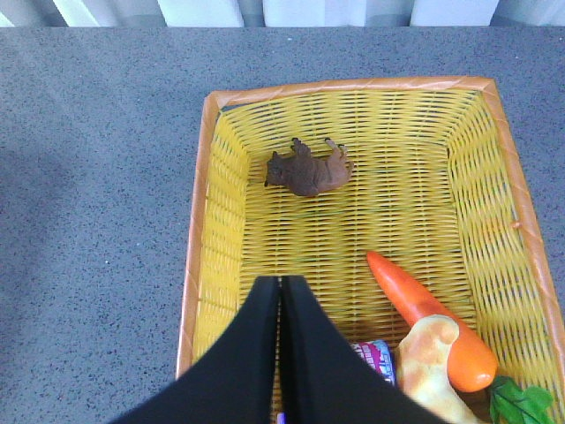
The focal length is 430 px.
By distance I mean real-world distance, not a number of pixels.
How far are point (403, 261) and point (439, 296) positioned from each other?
0.043 meters

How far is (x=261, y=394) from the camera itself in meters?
0.063

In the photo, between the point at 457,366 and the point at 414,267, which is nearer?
the point at 457,366

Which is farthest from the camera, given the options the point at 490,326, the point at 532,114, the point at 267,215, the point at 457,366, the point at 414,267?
the point at 532,114

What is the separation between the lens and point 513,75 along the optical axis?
0.507m

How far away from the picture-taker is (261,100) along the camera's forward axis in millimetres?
433

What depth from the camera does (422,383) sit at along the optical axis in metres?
0.325

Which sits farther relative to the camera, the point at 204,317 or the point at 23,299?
the point at 23,299

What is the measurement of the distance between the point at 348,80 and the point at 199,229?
20.9cm

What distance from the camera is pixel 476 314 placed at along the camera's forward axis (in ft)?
1.272

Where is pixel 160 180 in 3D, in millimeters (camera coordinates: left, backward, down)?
(131, -477, -23)

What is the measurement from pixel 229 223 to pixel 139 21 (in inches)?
13.07

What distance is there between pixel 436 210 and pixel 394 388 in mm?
394

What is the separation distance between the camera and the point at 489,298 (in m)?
0.379

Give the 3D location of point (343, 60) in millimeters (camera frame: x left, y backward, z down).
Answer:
(-78, -529, -171)

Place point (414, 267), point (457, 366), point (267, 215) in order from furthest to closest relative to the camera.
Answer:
point (267, 215) → point (414, 267) → point (457, 366)

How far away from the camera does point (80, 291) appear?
1.418 feet

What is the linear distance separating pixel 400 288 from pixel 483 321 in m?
0.076

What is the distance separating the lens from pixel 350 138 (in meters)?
0.463

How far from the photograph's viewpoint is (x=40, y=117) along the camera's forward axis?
0.521 meters

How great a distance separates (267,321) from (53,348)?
401 mm

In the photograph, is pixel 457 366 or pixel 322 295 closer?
pixel 457 366

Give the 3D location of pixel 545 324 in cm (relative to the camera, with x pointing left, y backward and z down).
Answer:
(-20.0, -33.0, 9.2)
